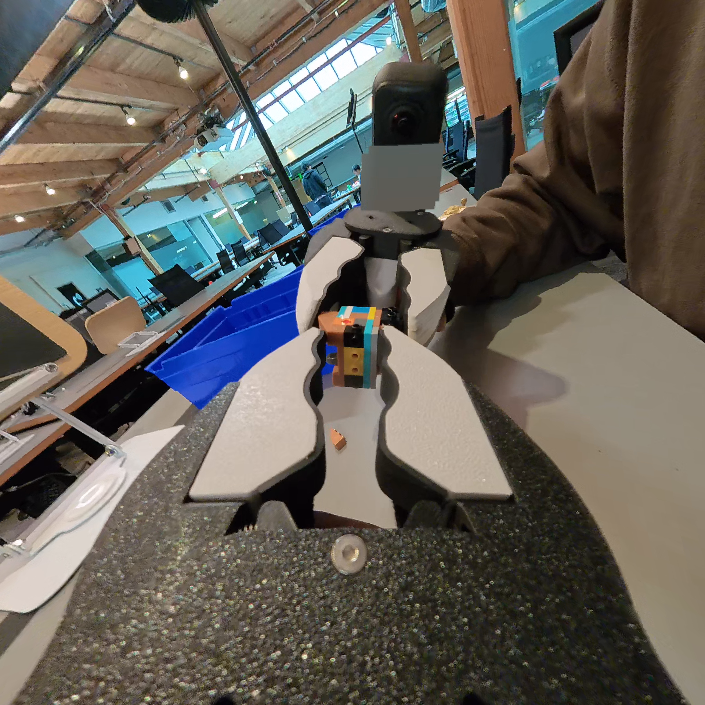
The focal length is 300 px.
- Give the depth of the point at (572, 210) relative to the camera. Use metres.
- It's about 0.305 metres away.
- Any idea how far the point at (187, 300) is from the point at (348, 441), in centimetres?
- My estimate is 314.1 centimetres.
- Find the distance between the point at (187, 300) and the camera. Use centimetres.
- 290.7 centimetres from the camera.
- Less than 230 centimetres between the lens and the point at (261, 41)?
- no
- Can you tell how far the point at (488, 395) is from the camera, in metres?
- Around 0.253 metres.
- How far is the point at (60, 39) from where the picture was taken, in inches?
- 118.3 inches from the camera.
